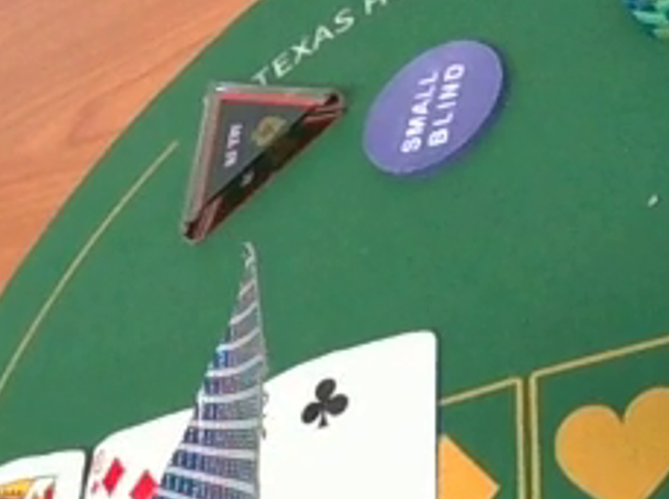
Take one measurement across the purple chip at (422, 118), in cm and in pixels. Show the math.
True span ~ 4.6 cm
Opposite edges: (376, 165), (491, 50)
Apparent span = sqrt((491 - 376)**2 + (165 - 50)**2) = 163 px
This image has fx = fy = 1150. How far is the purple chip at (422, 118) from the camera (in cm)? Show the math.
Distance = focal length * true span / apparent span = 1150 * 4.6 / 163 = 32.5 cm
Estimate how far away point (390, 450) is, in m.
0.288
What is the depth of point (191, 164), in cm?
41.1
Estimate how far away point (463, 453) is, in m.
0.276
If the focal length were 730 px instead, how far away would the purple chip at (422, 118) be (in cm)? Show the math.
Distance = focal length * true span / apparent span = 730 * 4.6 / 163 = 20.6 cm
